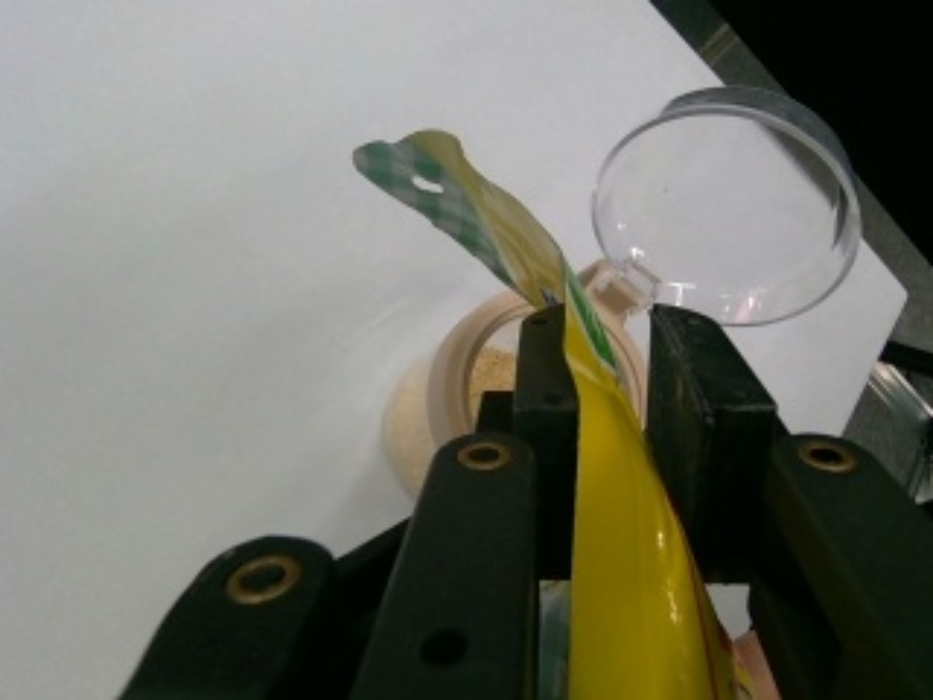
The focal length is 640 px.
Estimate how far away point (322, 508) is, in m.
0.259
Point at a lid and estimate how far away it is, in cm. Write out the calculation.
Location: (724, 191)
Endpoints: (593, 205), (855, 205)
Apparent size = 855 - 593 = 262 px
True size: about 7.5 cm
Depth = focal length * true size / apparent size = 640 * 7.5 / 262 = 18.3 cm
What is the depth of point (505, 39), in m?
0.355
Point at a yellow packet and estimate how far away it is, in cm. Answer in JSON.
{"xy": [648, 634], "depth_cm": 6.7}
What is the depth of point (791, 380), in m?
0.387
